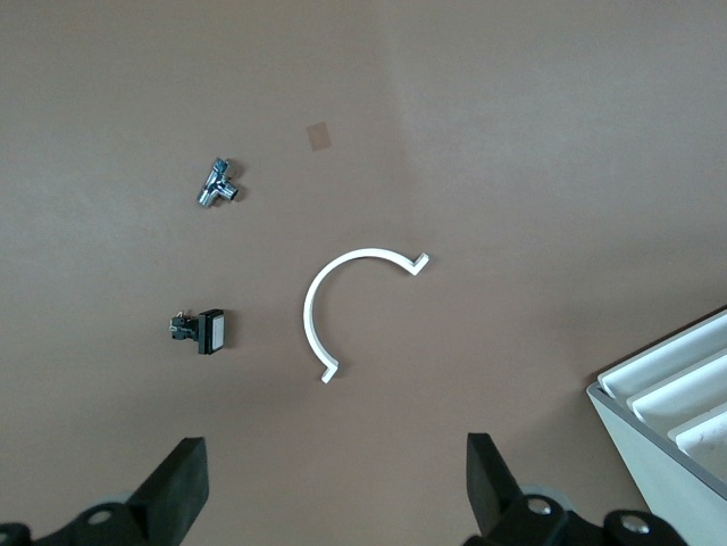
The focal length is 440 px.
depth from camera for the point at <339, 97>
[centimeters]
Approximately 51.5 cm.
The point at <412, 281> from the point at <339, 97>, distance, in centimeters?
Approximately 23.6 cm.
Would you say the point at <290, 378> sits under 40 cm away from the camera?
No.
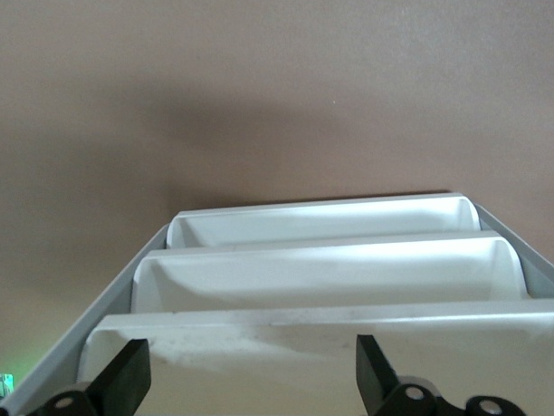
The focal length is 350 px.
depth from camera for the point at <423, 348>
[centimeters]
Approximately 17.5 cm.
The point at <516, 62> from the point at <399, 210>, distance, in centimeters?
Approximately 13.8 cm.
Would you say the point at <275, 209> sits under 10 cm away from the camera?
No.
